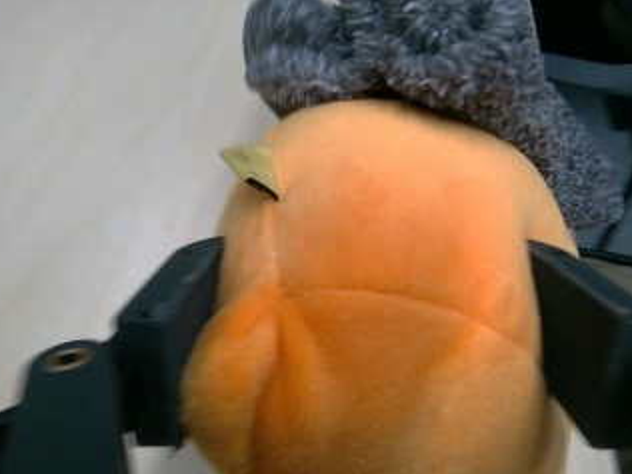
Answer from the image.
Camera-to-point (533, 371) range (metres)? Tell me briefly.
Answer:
Relative to the camera, point (533, 371) sits at a depth of 0.079m.
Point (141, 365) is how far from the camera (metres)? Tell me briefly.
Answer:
The camera sees point (141, 365) at a depth of 0.069m.
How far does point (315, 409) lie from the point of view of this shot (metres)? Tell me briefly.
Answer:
From where the picture was taken, point (315, 409) is about 0.072m away.
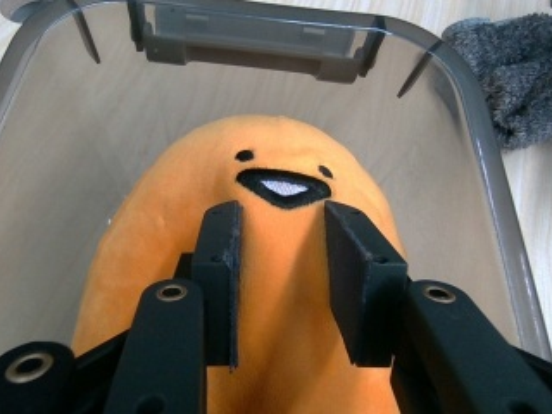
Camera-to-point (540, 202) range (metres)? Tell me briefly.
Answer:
Relative to the camera, point (540, 202) sits at a depth of 0.284m.
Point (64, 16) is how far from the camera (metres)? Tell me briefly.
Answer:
The camera sees point (64, 16) at a depth of 0.128m.
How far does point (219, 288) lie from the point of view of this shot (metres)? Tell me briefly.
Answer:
From where the picture was taken, point (219, 288) is about 0.074m away.
